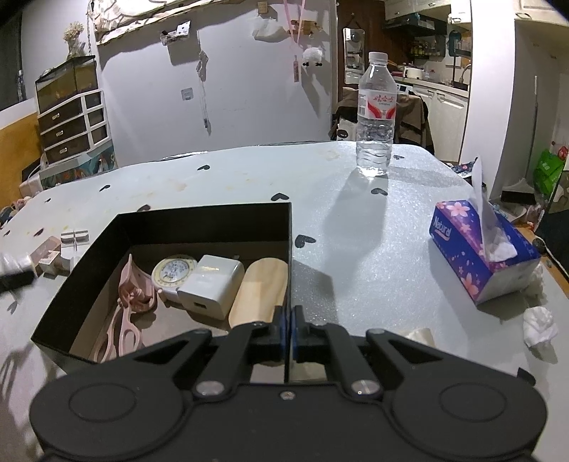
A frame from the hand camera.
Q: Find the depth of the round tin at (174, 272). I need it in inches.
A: About 9.7in.
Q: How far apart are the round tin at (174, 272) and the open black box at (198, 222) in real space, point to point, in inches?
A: Approximately 2.2in.
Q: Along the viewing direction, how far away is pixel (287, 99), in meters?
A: It's 1.065m away.
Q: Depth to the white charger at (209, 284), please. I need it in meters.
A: Maybe 0.218m.
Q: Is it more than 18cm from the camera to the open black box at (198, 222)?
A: yes
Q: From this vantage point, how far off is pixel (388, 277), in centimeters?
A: Approximately 25.5cm.
